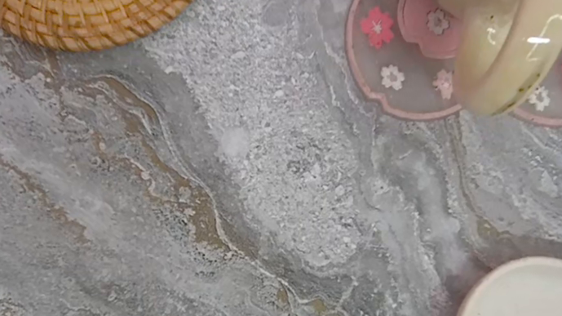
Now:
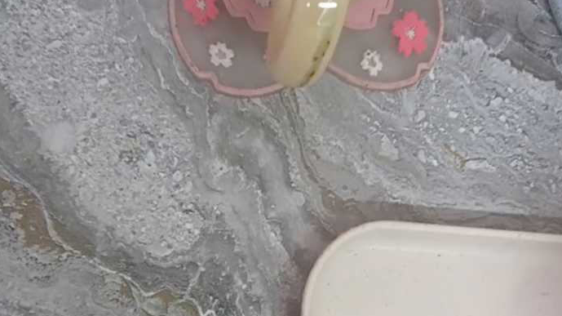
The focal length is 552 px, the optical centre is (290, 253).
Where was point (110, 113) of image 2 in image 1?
[283, 124]
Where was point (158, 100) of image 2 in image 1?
[328, 116]
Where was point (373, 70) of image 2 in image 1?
[540, 105]
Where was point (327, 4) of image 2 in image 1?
[538, 39]
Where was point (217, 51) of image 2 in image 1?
[388, 73]
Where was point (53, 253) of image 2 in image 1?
[219, 251]
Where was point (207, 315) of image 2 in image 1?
out of view
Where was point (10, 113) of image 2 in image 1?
[193, 115]
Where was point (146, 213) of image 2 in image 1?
[308, 223]
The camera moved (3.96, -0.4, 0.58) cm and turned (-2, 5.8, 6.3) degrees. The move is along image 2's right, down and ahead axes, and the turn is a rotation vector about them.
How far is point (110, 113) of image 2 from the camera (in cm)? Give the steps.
In image 1: (283, 124)
Lens distortion: small, but non-square pixels can throw off triangulation
Estimated depth ≈ 21.9 cm
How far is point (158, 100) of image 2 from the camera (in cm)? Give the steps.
In image 1: (328, 116)
Lens distortion: small, but non-square pixels can throw off triangulation
Estimated depth ≈ 22.3 cm
